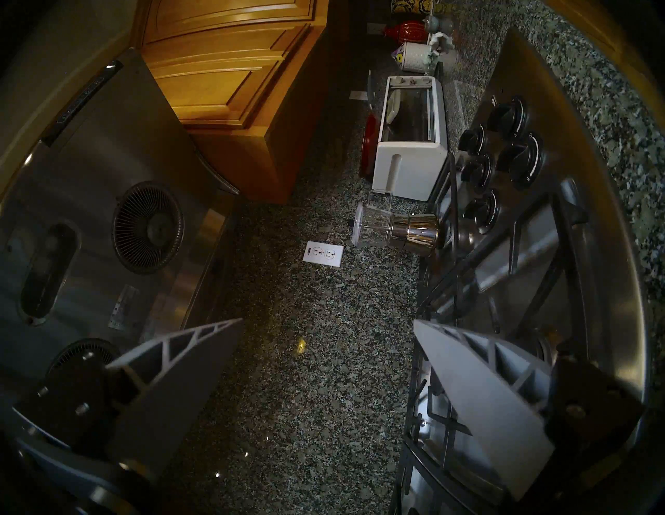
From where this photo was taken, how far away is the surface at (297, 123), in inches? 31.1 in
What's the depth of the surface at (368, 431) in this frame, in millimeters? 548 mm
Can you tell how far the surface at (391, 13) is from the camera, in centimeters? 115.3 cm
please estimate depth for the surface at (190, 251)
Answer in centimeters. 69.8 cm
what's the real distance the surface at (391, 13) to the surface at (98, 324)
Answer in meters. 1.824 m
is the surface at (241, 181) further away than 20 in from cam yes
